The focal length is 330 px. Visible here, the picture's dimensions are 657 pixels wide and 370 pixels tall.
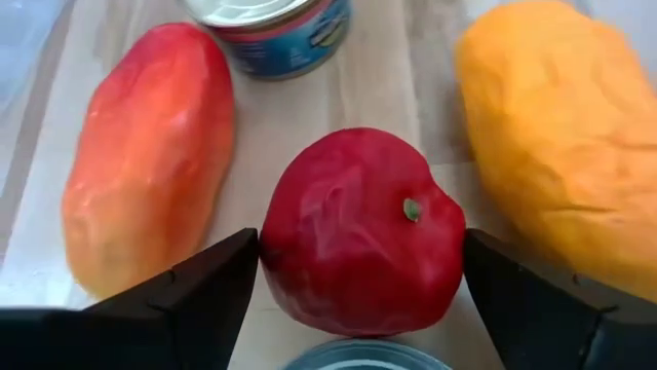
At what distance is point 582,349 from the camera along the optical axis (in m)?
0.06

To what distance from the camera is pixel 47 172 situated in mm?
193

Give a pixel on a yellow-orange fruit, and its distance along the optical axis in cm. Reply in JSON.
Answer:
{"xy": [559, 144], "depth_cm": 9.9}

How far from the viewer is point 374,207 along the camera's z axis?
0.291 feet

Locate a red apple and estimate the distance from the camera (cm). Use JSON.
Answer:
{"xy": [358, 231], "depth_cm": 8.5}

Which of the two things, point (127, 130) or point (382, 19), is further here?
point (382, 19)

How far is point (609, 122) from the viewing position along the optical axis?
0.10 metres

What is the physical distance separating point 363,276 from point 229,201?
100mm

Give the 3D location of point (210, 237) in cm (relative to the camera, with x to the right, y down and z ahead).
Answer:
(-5.7, 2.4, 16.2)

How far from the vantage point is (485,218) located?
0.14m

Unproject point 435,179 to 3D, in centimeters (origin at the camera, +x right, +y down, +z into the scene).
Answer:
(4.8, -0.4, 15.1)

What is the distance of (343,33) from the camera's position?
179 millimetres

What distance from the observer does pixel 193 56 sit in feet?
0.44

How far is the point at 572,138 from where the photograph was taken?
0.10 meters

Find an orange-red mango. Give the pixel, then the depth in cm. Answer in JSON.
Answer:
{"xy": [149, 154], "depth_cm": 12.3}

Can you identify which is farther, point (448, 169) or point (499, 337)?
point (448, 169)

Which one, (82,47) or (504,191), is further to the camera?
(82,47)

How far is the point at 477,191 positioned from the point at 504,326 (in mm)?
72

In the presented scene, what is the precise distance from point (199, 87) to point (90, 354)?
0.361 feet

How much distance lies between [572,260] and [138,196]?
143 millimetres
